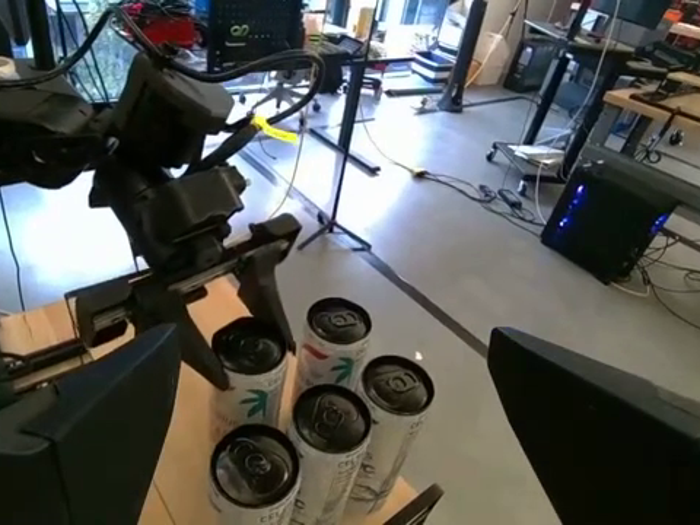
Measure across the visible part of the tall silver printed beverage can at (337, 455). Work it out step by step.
Real size ≈ 4.2 cm
Endpoints: (299, 455), (363, 455)
Apparent size = 363 - 299 = 64 px
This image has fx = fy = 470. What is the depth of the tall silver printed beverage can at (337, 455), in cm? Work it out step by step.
Depth = focal length * real size / apparent size = 470 * 4.2 / 64 = 30.8 cm
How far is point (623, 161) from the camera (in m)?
2.476
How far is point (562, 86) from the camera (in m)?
3.554
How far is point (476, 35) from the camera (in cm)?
445.3
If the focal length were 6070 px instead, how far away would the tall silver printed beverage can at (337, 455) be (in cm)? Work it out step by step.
Depth = focal length * real size / apparent size = 6070 * 4.2 / 64 = 398.3 cm
